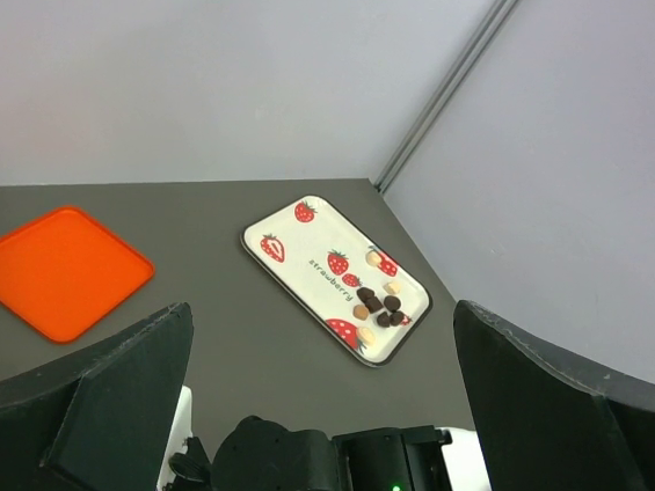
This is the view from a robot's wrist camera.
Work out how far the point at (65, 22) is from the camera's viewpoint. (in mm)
564 millimeters
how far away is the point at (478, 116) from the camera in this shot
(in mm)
962 millimeters
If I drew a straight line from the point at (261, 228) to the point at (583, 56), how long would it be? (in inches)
25.4 inches
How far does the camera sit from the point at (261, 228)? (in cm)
86.7 centimeters
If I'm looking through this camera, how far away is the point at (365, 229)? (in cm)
101.6 centimeters
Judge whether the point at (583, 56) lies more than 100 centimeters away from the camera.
no
